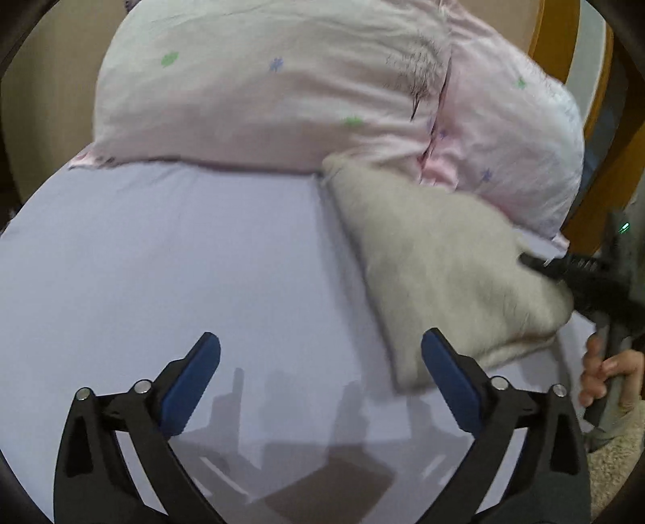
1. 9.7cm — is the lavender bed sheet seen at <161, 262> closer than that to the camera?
no
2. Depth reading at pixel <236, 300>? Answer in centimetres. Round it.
17cm
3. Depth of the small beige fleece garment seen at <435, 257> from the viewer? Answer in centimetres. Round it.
15cm
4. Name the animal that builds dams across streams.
the beaver
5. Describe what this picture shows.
A folded beige cloth lies on a pale lavender bed in front of some pillows, with gripper jaws in the foreground and a hand holding another gripper device on the right.
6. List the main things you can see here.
pillows, bed sheet, folded beige cloth, grippers, hand
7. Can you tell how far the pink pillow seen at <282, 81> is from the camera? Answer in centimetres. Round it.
21cm
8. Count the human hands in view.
There is one human hand in view.
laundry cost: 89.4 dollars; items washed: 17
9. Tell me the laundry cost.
89.4 dollars
